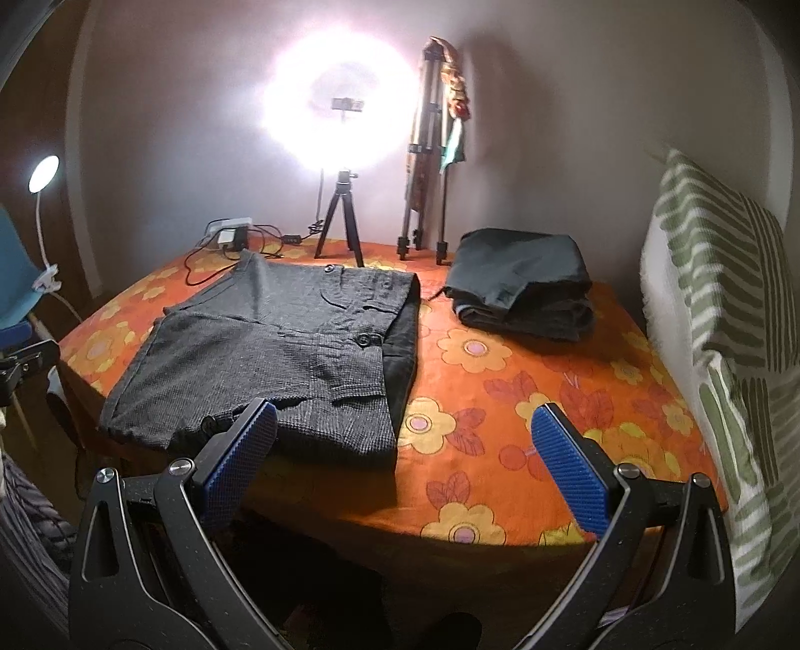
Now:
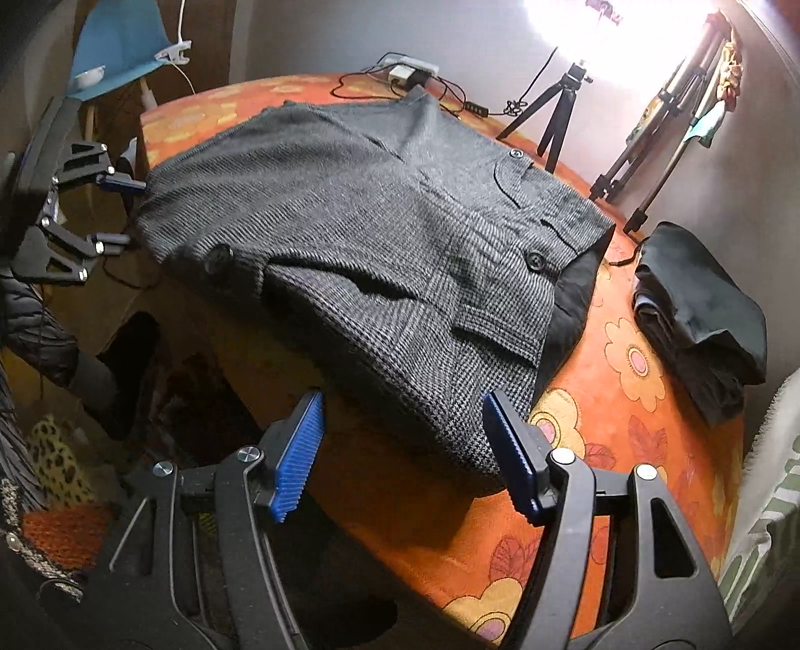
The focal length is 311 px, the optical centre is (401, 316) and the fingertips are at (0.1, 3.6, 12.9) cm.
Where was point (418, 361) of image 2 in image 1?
[318, 422]
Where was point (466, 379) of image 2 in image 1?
[348, 419]
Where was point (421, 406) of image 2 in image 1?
[329, 438]
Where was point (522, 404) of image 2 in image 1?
[384, 416]
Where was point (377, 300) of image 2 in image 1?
[288, 409]
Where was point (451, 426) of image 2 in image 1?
[349, 441]
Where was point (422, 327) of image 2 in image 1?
[315, 409]
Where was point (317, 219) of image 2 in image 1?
[237, 386]
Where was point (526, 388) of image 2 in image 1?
[383, 407]
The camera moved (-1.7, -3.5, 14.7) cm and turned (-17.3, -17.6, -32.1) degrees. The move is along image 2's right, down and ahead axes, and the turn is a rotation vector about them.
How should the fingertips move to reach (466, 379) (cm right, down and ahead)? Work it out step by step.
Match in image 1: (348, 419)
Lens distortion: small
Corrected for the turn = (348, 419) rotated by (17.3, 17.6, 32.1) degrees = (422, 309)
Shift in y = 309 − 379 = -70 px
Pixels from centre = 309 − 316 = -7 px
Depth = (focal length × move down − pixels from centre × move ahead) / shift = (311 × (-3.5) − (-7) × 14.7) / (-70) = (-1088.5 − (-102.9)) / (-70) = -985.6 / (-70) = 14.1 cm
Right of the camera ≈ 3.1 cm
Down from the camera ≈ 2.9 cm
Offset = (right, down, depth) − fingertips = (3.1, 2.9, 14.1) − (0.1, 3.6, 12.9) = (3.0, -0.7, 1.2) cm
Is that point where the fingertips would close? maybe
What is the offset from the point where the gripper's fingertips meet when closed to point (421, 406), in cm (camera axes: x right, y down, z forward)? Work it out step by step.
Match in image 1: (329, 438)
Lens distortion: small
Corrected for the turn = (329, 438) rotated by (17.3, 17.6, 32.1) degrees = (399, 314)
Shift in y = 314 − 406 = -92 px
Pixels from centre = 314 − 316 = -2 px
Depth = (focal length × move down − pixels from centre × move ahead) / shift = (311 × (-3.5) − (-2) × 14.7) / (-92) = (-1088.5 − (-29.4)) / (-92) = -1059.1 / (-92) = 11.5 cm
Right of the camera = (x − centre x) × depth / focal length = (421 − 401) × 11.5 / 311 = 0.7 cm
Down from the camera = (y − centre y) × depth / focal length = (406 − 316) × 11.5 / 311 = 3.3 cm
Offset = (right, down, depth) − fingertips = (0.7, 3.3, 11.5) − (0.1, 3.6, 12.9) = (0.6, -0.3, -1.4) cm
Is that point where the fingertips would close? yes
